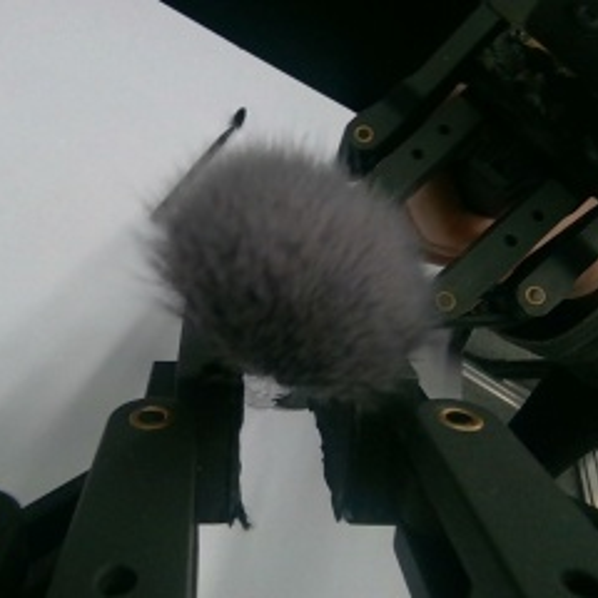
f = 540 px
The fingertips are 0.100 meters off the table.
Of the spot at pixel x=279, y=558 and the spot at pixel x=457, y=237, the spot at pixel x=279, y=558 is lower.
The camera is 0.174 meters above the table.
